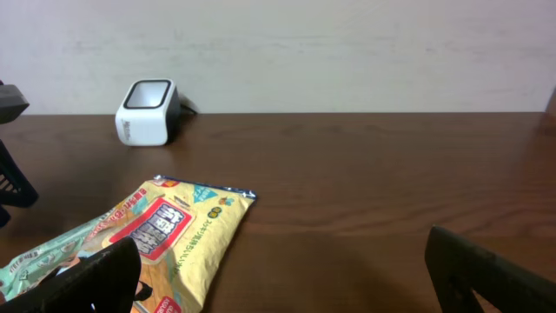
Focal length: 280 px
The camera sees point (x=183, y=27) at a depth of 20.9 inches.
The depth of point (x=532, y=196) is 14.2 inches.
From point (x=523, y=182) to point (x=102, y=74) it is 29.9 inches.
